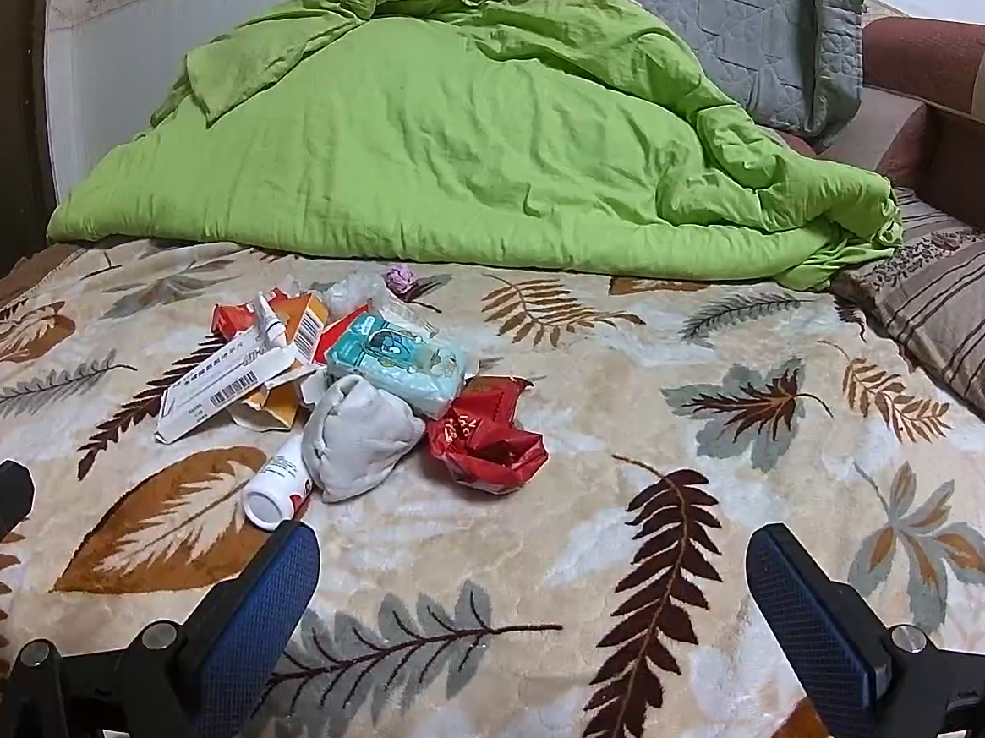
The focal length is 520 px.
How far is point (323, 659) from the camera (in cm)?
18.8
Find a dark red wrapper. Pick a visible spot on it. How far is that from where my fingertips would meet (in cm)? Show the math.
Where the fingertips would meet: at (538, 519), depth ≈ 12.9 cm
Dark red wrapper: at (493, 457), depth ≈ 28.4 cm
Ahead = object depth - fingertip depth = 28.4 - 12.9 = 15.5 cm
Right of the fingertips ≈ -2.4 cm
Down from the fingertips ≈ 0.8 cm
Total distance = sqrt(ahead^2 + right^2 + down^2) = sqrt(15.5^2 + (-2.4)^2 + 0.8^2) = 15.7 cm
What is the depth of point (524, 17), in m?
0.700
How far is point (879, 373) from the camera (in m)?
0.443
